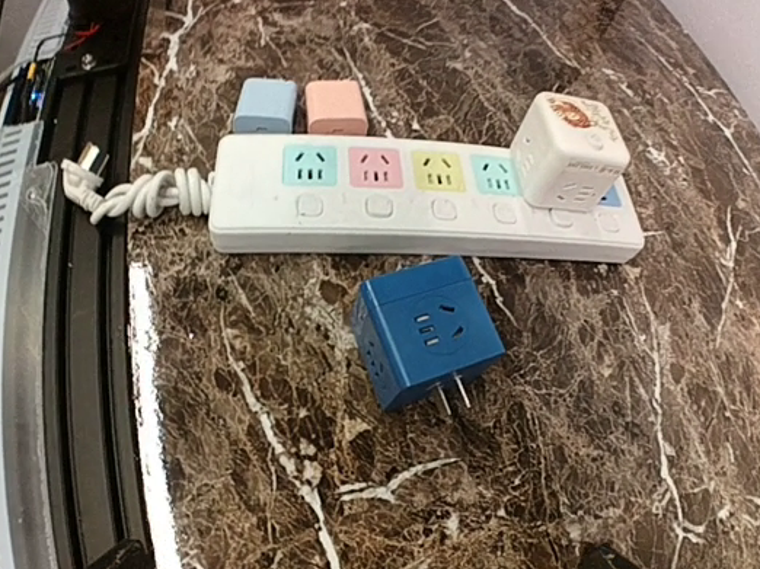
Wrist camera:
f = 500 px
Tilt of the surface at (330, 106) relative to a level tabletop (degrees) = 4
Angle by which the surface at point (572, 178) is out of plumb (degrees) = 1
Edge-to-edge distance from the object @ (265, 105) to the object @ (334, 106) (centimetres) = 0.8
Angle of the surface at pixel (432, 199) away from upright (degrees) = 90
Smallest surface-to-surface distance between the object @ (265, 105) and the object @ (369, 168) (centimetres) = 4.9
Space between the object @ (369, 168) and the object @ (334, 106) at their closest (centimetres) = 3.0
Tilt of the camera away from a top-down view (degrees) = 27
